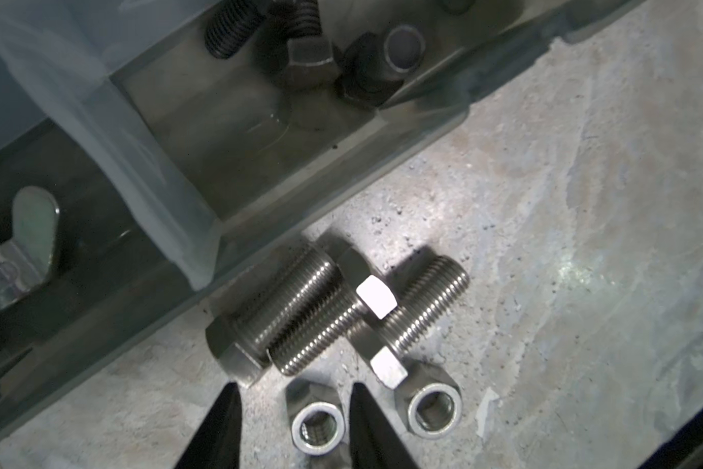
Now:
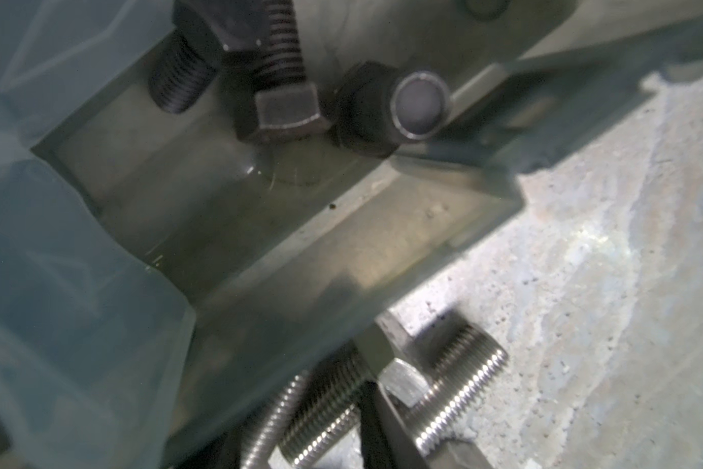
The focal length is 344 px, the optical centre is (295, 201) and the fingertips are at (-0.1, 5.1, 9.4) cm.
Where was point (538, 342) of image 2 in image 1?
[495, 280]
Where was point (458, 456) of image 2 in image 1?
[428, 371]
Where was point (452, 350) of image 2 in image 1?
[425, 273]
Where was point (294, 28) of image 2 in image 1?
[316, 2]
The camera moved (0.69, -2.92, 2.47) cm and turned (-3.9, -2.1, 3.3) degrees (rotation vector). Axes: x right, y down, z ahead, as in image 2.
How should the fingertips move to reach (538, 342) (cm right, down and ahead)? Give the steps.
Match in image 1: (495, 280)
Lens distortion: small
Corrected for the turn = (495, 280) rotated by (3.9, 2.1, -3.3) degrees = (513, 245)
Parallax in y = 245 - 342 = -97 px
Pixels from centre = 245 - 201 = 44 px
Depth = (focal length * move down - pixels from centre * move ahead) / parallax = (344 * (-2.92) - 44 * 2.47) / (-97) = (-1004.48 - 108.68) / (-97) = -1113.16 / (-97) = 11.5 cm
Right of the camera ≈ 8.2 cm
Down from the camera ≈ 4.4 cm
Offset = (right, down, depth) - fingertips = (8.2, 4.4, 11.5) - (-0.1, 5.1, 9.4) = (8.3, -0.7, 2.1) cm
Is that point where the fingertips would close? no
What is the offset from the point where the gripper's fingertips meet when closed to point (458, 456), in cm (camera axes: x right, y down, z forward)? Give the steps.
Match in image 1: (428, 371)
Lens distortion: small
Corrected for the turn = (428, 371) rotated by (3.9, 2.1, -3.3) degrees = (447, 337)
Parallax in y = 337 - 456 = -119 px
Pixels from centre = 337 - 201 = 136 px
Depth = (focal length * move down - pixels from centre * move ahead) / parallax = (344 * (-2.92) - 136 * 2.47) / (-119) = (-1004.48 - 335.92) / (-119) = -1340.4 / (-119) = 11.3 cm
Right of the camera ≈ 5.4 cm
Down from the camera ≈ 7.9 cm
Offset = (right, down, depth) - fingertips = (5.4, 7.9, 11.3) - (-0.1, 5.1, 9.4) = (5.5, 2.8, 1.9) cm
Is that point where the fingertips would close? no
